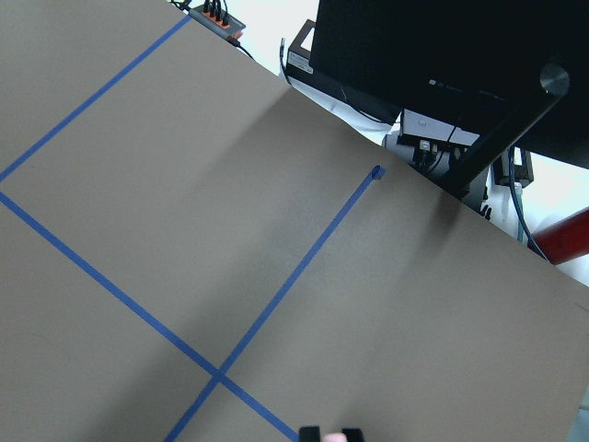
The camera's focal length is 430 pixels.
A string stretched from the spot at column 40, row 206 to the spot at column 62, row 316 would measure 15.4 cm.
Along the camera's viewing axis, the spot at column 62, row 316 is 52.9 cm out.
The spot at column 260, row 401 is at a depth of 51.8 cm.
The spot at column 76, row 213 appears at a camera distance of 57.5 cm.
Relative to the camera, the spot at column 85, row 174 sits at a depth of 59.5 cm.
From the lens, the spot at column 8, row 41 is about 65.5 cm away.
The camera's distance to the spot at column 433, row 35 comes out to 52.4 cm.
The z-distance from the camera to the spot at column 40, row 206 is 57.4 cm.
